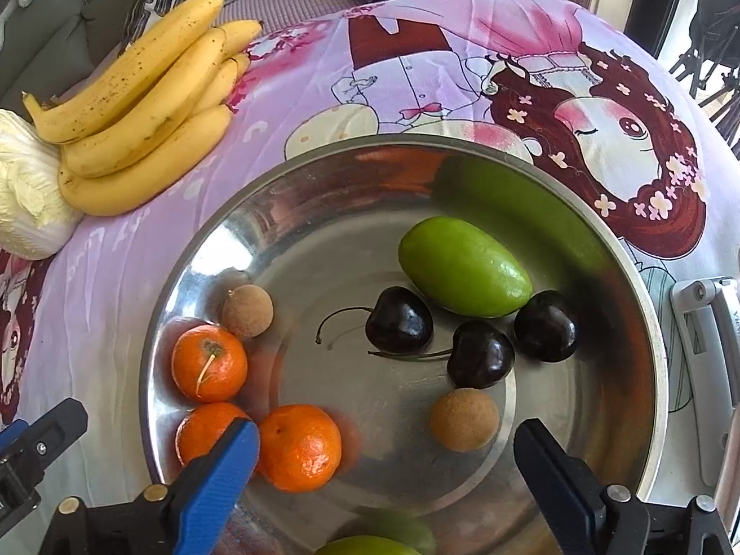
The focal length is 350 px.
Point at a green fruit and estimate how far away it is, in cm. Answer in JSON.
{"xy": [453, 260], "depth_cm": 12.7}
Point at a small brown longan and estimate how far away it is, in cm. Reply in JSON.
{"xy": [462, 415], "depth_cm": 12.1}
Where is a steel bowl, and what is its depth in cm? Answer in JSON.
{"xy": [315, 230], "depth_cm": 17.0}
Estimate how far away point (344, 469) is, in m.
0.143
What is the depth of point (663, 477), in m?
0.112
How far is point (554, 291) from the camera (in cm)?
13.0
